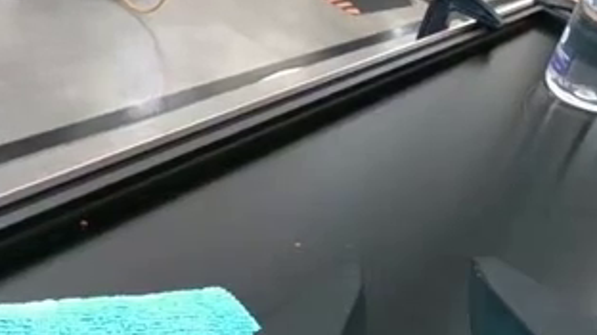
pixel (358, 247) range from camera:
13.2 in
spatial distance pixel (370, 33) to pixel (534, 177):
94.1 in
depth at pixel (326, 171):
15.3 in
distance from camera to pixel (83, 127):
70.5 in
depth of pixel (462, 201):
15.2 in
